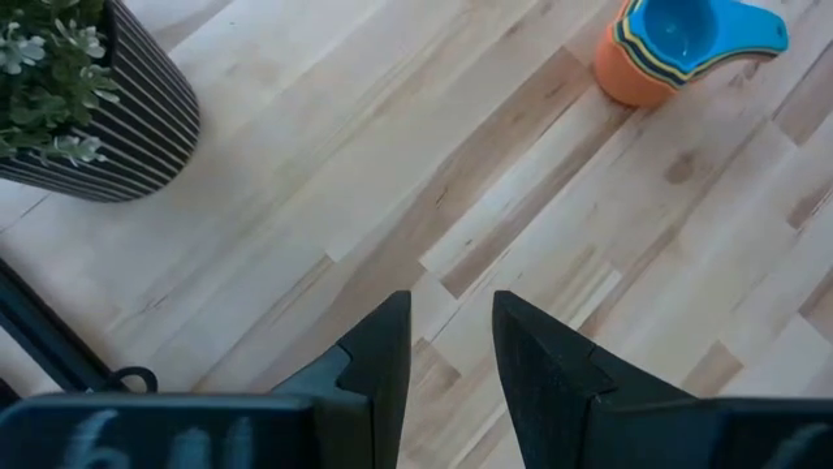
axial distance tip to the potted plant (meters) = 0.104
fingers-to-potted plant vertical offset, gripper frame (meters; positive means down) = -0.055
sideways offset of the potted plant from fingertips (meters; use signs: + is right) = -0.161
